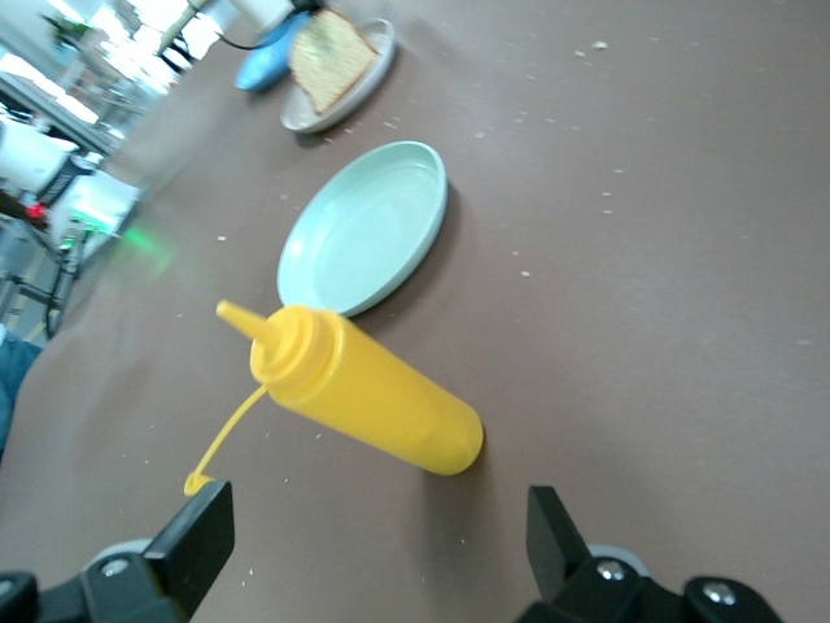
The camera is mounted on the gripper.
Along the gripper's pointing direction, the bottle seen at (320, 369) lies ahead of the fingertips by 5.1cm.
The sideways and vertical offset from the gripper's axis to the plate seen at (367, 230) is 3.5cm to the left and 10.2cm up.
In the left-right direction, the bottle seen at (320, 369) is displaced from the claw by 3.0cm to the left.
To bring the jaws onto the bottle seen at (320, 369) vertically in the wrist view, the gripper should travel 3.1cm up.
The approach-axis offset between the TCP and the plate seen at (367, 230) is 34.2cm.
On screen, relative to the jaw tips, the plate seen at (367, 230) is higher.
